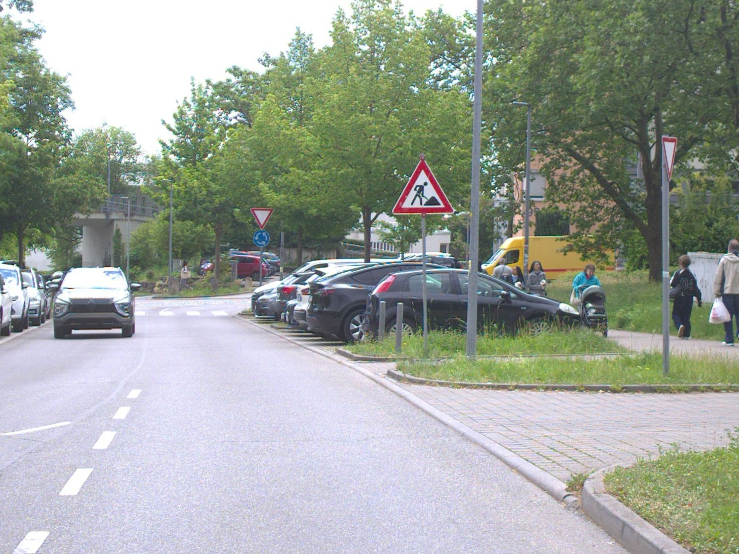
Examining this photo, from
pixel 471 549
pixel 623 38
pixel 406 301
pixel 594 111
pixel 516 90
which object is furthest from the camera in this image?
pixel 516 90

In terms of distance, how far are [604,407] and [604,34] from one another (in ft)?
115

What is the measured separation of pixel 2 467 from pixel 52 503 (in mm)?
1975

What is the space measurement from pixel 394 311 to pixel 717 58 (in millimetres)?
24034

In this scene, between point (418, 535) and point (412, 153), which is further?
point (412, 153)

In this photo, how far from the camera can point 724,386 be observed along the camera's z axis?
63.9 ft

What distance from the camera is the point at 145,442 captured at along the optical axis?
1426 centimetres

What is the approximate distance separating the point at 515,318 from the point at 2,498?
67.7ft

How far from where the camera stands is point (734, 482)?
1024 cm

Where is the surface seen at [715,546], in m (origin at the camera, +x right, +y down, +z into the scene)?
(1.67, 1.29, 8.26)

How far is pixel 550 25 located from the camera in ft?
188

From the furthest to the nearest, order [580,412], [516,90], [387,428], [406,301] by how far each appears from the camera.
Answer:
[516,90] > [406,301] > [580,412] > [387,428]

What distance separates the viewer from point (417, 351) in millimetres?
27455

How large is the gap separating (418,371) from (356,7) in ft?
77.3

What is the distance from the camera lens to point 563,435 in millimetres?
14716

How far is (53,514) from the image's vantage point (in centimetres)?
1011

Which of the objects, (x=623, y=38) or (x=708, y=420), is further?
(x=623, y=38)

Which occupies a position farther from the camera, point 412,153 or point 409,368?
point 412,153

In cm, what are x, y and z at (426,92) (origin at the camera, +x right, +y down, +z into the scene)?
(148, -477, 4432)

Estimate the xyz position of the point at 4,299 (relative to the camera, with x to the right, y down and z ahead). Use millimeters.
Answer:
(-7876, 483, 36592)

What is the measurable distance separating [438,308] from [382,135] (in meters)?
12.8

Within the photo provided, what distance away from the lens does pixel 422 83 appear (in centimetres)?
4467

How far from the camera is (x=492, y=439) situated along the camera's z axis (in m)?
14.2
